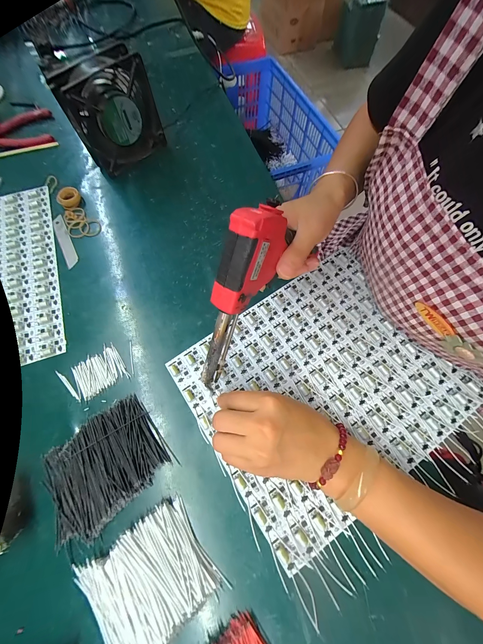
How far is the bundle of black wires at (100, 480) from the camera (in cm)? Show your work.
Endpoints: (56, 543), (170, 449)
Real size ≈ 15.4 cm
Apparent size = sqrt((170 - 56)^2 + (543 - 449)^2) = 148 px
Focal length ≈ 240 px
Depth = focal length * real size / apparent size = 240 * 15.4 / 148 = 25.0 cm
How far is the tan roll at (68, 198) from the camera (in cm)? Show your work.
Endpoints: (56, 198), (81, 198)
Real size ≈ 4.0 cm
Apparent size = 81 - 56 = 25 px
Depth = focal length * real size / apparent size = 240 * 4.0 / 25 = 38.4 cm
